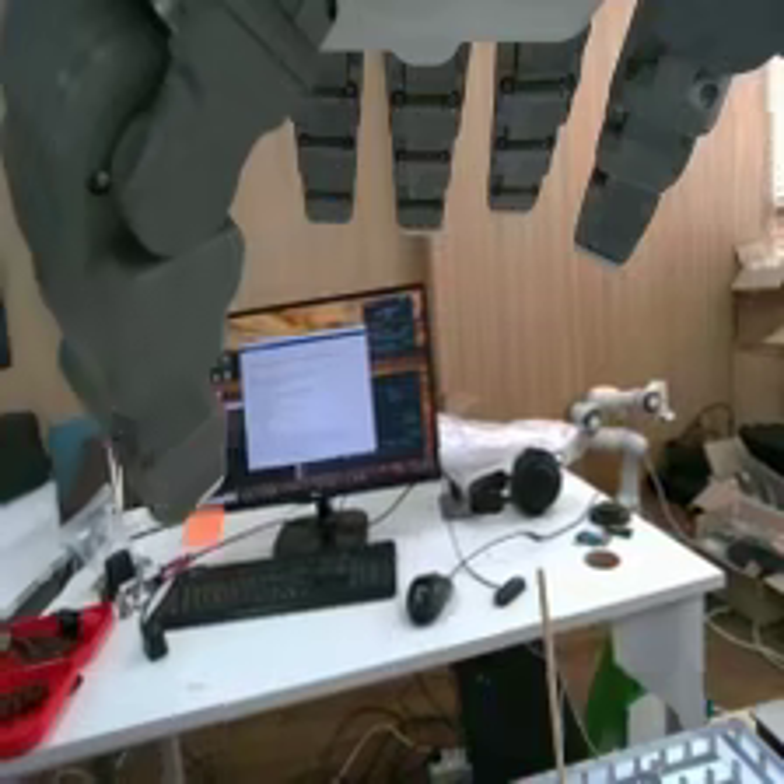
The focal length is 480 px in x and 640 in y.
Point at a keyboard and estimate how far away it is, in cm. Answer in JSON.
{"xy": [337, 579], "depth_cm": 85.8}
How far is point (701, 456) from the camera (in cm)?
283.3
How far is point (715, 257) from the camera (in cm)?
284.0
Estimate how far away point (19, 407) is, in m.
2.37
